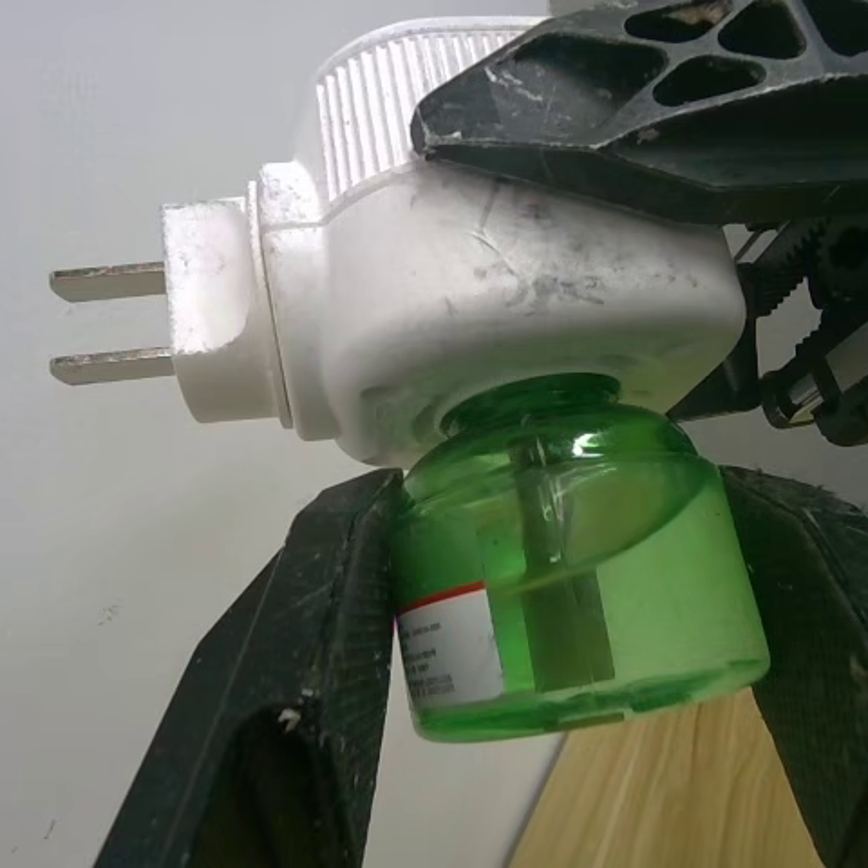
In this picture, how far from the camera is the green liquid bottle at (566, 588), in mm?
72 millimeters
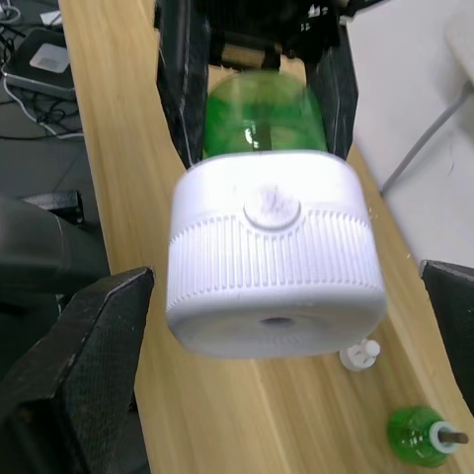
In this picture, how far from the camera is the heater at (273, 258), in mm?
84 millimeters
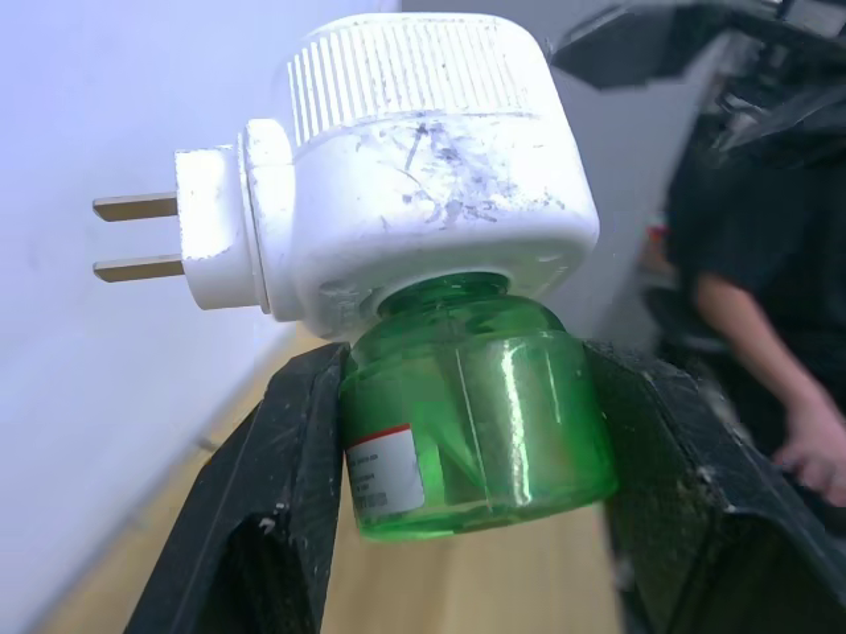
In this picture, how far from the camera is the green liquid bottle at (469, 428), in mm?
74 millimeters
